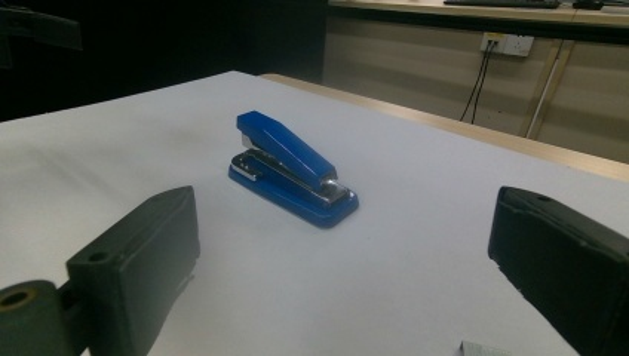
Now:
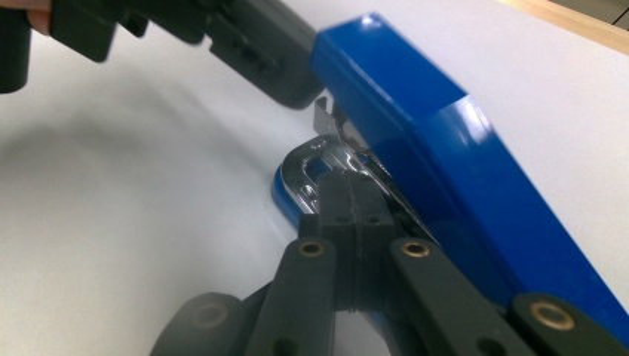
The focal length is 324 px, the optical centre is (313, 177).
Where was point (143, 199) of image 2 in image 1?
[171, 184]
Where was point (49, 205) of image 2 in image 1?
[130, 190]
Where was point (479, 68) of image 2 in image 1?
[325, 127]
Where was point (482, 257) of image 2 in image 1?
[290, 156]
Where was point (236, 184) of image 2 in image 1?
[212, 175]
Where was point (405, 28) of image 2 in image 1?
[291, 116]
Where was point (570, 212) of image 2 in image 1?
[352, 167]
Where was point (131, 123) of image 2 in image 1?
[158, 163]
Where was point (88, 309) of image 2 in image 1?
hidden
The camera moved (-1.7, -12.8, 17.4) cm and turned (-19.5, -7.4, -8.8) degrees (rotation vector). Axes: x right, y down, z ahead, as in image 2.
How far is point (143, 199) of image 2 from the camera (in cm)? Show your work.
In image 1: (171, 184)
Lens distortion: small
Corrected for the turn = (171, 184) rotated by (19.5, 7.4, 8.8) degrees = (221, 53)
Parallax in y = 53 − 199 = -146 px
Pixels from centre = 53 − 177 = -124 px
Depth = (focal length × move down − pixels from centre × move ahead) ÷ parallax = (324 × (-12.8) − (-124) × 17.4) ÷ (-146) = (-4147.2 − (-2157.6)) ÷ (-146) = -1989.6 ÷ (-146) = 13.6 cm
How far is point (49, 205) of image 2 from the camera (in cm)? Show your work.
In image 1: (130, 190)
Lens distortion: small
Corrected for the turn = (130, 190) rotated by (19.5, 7.4, 8.8) degrees = (182, 54)
Parallax in y = 54 − 205 = -151 px
Pixels from centre = 54 − 177 = -123 px
Depth = (focal length × move down − pixels from centre × move ahead) ÷ parallax = (324 × (-12.8) − (-123) × 17.4) ÷ (-151) = (-4147.2 − (-2140.2)) ÷ (-151) = -2007 ÷ (-151) = 13.3 cm
